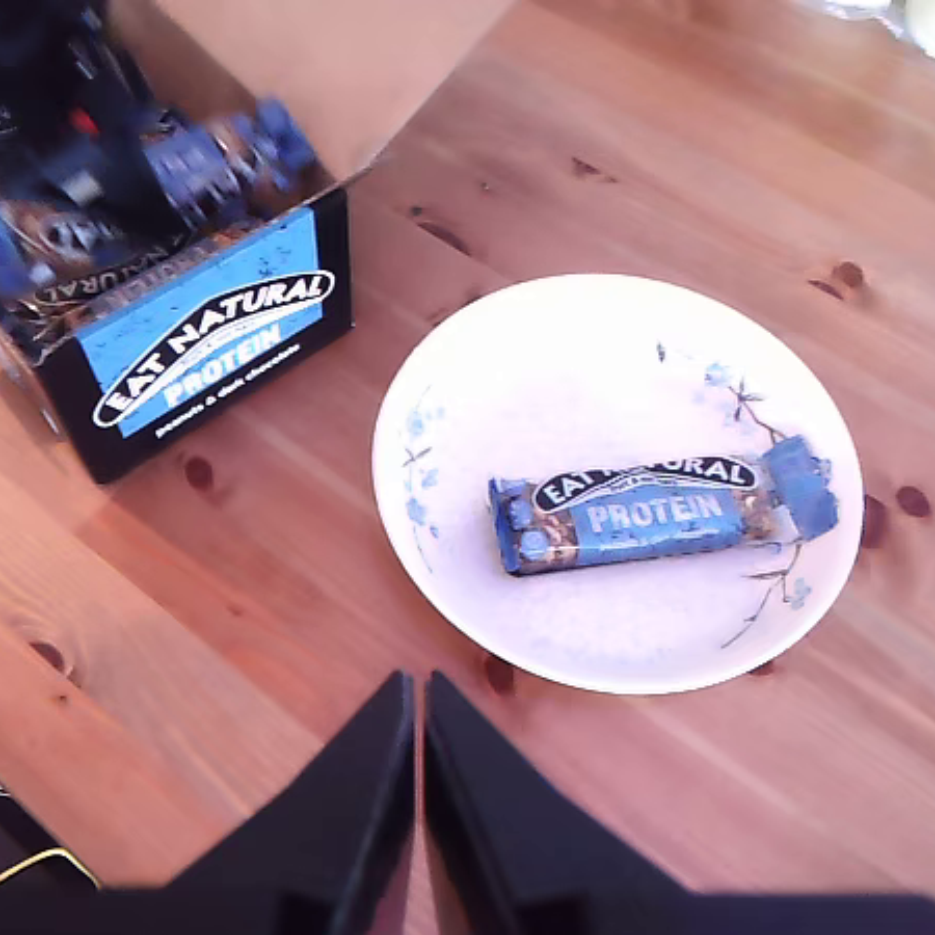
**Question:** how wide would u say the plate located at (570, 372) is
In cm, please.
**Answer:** 19 centimetres

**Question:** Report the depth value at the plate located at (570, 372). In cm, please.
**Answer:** 43 centimetres

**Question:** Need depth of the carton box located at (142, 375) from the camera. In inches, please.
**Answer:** 14 inches

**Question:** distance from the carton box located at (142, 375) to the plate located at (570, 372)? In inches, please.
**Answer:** 7 inches

